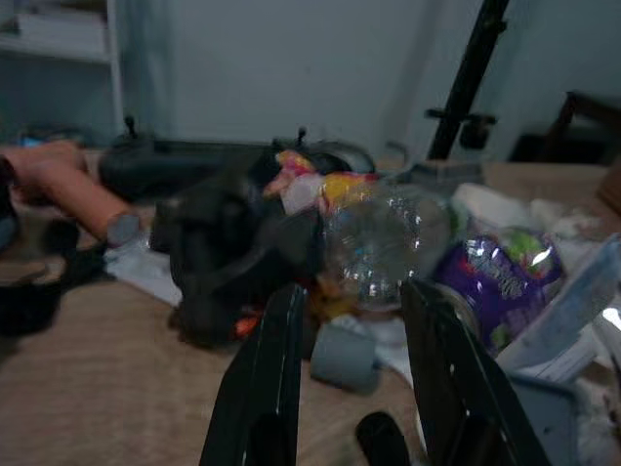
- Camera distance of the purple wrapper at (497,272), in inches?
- 9.1 inches
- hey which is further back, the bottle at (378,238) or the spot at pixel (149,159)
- the spot at pixel (149,159)
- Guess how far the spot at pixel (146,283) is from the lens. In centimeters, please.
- 25.7 centimeters
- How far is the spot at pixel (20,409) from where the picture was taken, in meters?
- 0.180 meters
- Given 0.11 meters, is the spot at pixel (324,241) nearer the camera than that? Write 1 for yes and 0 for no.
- 0
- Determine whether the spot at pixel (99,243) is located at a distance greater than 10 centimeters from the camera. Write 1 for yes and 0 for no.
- 1
